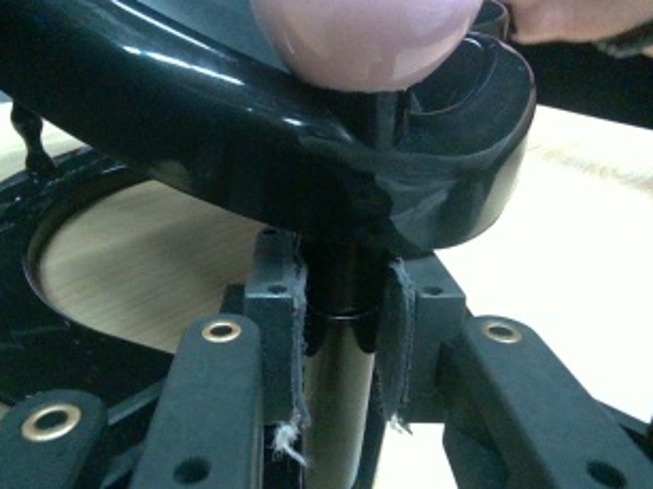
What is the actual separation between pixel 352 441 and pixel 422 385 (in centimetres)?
3.1

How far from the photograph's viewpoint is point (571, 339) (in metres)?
0.20

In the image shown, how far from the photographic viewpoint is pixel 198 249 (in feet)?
0.78

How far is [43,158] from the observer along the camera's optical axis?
26.6 cm

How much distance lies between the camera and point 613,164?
36.6 centimetres

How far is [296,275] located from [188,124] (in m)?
0.03

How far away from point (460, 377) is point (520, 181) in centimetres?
28.4

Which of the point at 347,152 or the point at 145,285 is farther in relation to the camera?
the point at 145,285

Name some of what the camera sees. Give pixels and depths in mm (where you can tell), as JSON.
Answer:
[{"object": "tray", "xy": [192, 107], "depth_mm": 80}, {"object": "pink ball", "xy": [366, 30]}, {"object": "black post", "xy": [337, 405], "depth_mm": 98}]

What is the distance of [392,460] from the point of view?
0.14 m

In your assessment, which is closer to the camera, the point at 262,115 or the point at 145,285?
the point at 262,115

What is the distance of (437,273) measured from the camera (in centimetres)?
8.5

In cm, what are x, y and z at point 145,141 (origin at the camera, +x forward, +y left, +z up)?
(8.2, 3.3, 1.9)

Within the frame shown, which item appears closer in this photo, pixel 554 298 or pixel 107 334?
pixel 107 334

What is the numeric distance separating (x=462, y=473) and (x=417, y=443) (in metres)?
0.07

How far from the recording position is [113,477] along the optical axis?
5.8cm

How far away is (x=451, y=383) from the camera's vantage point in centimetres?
7.9

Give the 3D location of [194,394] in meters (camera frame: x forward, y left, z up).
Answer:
(0.059, 0.017, -0.020)
